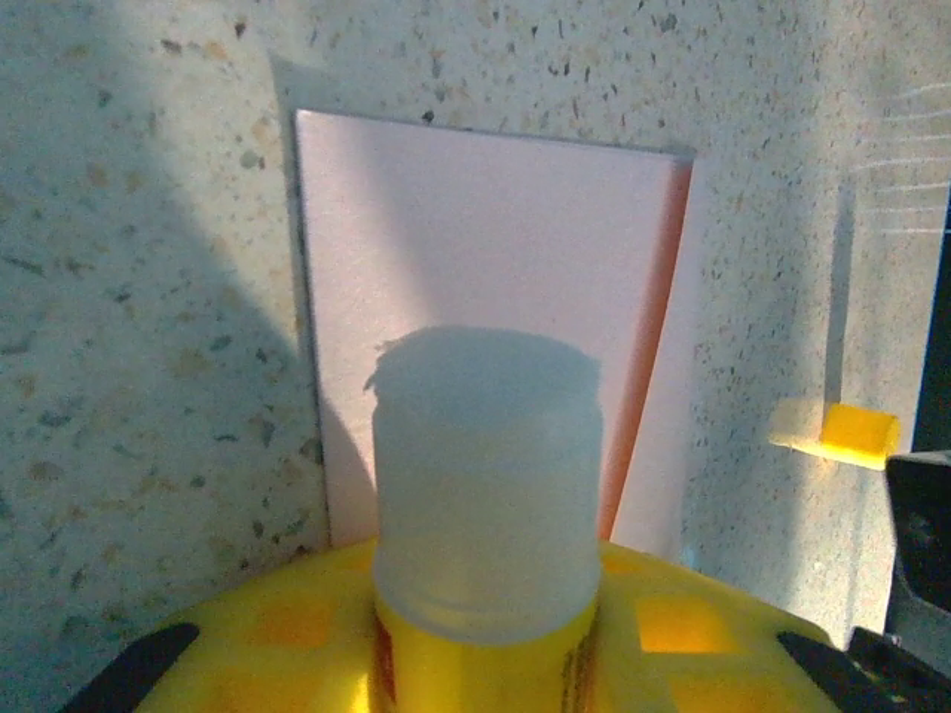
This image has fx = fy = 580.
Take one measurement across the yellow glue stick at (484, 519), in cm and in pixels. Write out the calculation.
Physical size ≈ 2.3 cm
Opposite edges: (379, 519), (598, 519)
Size in the image = 598 - 379 = 219 px
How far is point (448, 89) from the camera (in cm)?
9.0
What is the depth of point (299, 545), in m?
0.08
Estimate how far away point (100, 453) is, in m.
0.06
